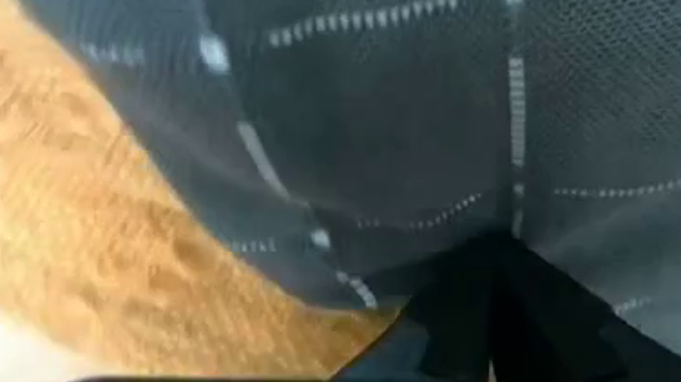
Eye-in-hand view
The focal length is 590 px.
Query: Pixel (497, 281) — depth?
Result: 3.4 inches
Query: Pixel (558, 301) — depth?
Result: 2.9 inches
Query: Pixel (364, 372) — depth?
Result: 2.4 inches
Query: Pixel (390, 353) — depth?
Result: 2.5 inches
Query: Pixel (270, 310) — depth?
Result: 4.5 inches
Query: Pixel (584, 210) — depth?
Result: 3.7 inches
